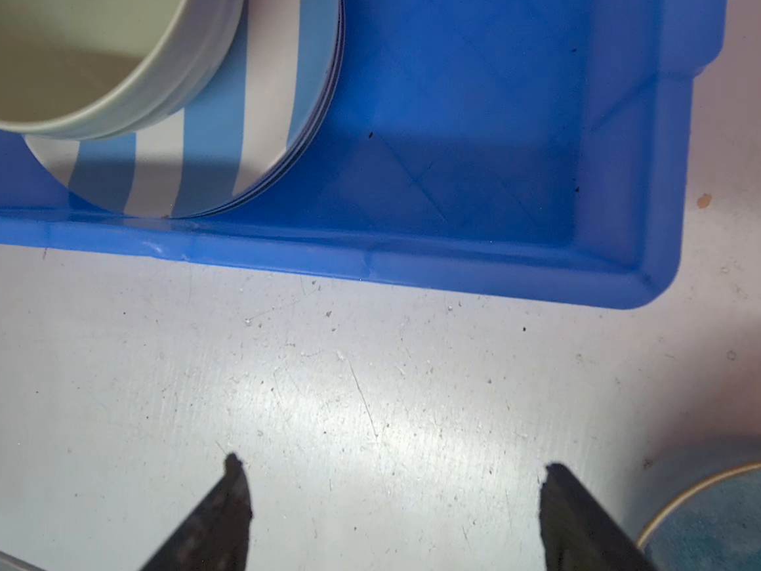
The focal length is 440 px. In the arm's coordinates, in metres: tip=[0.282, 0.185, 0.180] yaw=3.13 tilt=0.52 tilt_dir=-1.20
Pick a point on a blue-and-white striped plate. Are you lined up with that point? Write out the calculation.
Blue-and-white striped plate: pixel (214, 139)
Where the gripper would land: (451, 333)
Gap right in the image ≈ -0.123 m
Gap up in the image ≈ 0.103 m
Image right, in the arm's axes = (cos(yaw), sin(yaw)) = (cos(3.13), sin(3.13)) = (-1.000, 0.012)
Image up, in the arm's axes = (-sin(yaw), cos(yaw)) = (-0.012, -1.000)
Move = gap right · image right + gap up · image up = -0.123 · (-1.000, 0.012) + 0.103 · (-0.012, -1.000) = (0.122, -0.104) m
Goal = tip + move = (0.282, 0.185) + (0.122, -0.104) = (0.404, 0.081) m
Distance to move = √(0.122² + (-0.104)²) = 0.160 m
Lined up (within 0.02 m)? 0.160 ≥ 0.02, so no
